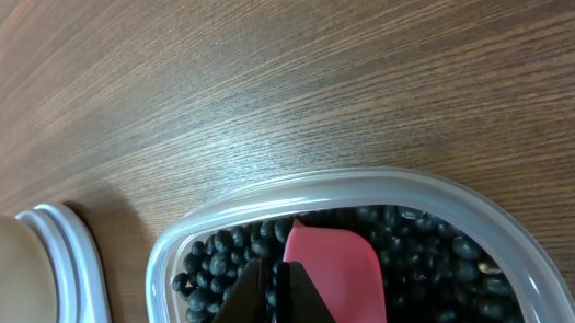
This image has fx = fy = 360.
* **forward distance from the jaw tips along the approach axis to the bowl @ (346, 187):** 2.3 cm
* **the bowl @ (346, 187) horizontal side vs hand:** Right
